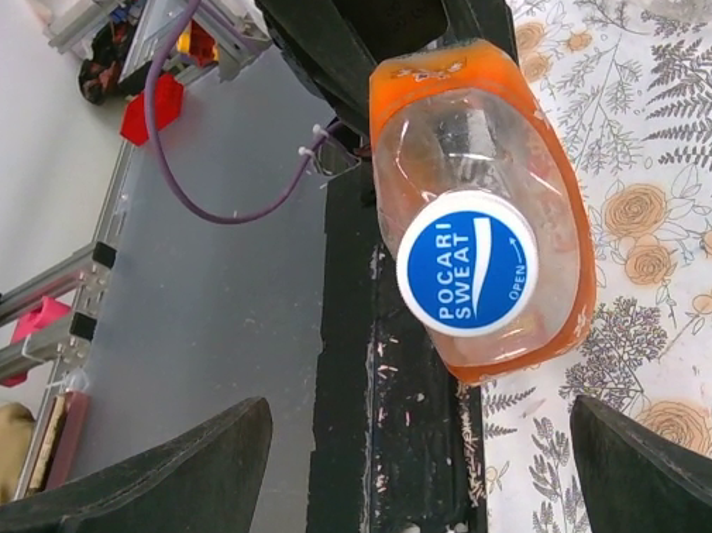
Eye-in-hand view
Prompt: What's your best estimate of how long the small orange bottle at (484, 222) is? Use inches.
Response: 4.0in.

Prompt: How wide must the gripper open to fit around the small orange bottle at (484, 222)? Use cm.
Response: 5.8cm.

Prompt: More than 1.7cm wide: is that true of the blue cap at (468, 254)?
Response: Yes.

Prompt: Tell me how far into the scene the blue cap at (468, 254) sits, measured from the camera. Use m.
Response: 0.112m.

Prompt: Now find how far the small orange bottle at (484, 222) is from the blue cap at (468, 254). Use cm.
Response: 0.7cm.

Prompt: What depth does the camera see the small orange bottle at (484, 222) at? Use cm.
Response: 11.0cm.

